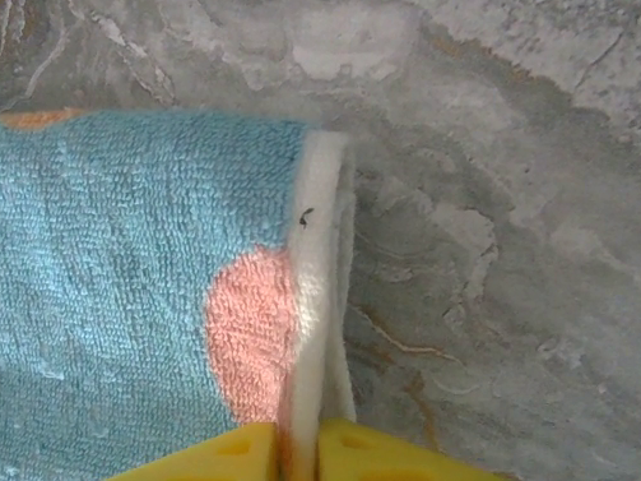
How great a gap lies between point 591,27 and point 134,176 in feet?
0.278

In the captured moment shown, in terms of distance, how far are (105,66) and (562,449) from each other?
12.8 cm

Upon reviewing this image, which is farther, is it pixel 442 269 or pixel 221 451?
pixel 442 269

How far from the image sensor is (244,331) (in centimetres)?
9.1

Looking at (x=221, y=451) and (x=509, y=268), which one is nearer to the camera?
(x=221, y=451)

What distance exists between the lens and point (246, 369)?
0.093 metres

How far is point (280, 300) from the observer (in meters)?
0.086

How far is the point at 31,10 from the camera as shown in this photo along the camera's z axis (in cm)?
11.8

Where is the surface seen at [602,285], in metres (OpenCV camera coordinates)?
(0.051, 0.008, 0.092)

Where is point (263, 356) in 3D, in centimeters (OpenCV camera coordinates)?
(-1.1, 2.1, 9.1)

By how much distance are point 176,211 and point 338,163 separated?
3.0 cm

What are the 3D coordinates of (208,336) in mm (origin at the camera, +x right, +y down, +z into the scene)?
(-22, 19, 95)

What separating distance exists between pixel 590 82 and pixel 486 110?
0.057 ft

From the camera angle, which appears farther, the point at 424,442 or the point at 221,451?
the point at 424,442

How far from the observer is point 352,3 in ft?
0.323

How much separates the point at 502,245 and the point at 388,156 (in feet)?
0.091

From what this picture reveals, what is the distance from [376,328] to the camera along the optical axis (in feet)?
0.342

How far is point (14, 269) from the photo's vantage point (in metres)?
0.105

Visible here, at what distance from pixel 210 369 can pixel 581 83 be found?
86 mm

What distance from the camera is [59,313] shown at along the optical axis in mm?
104

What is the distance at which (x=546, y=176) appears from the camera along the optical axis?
0.093 m
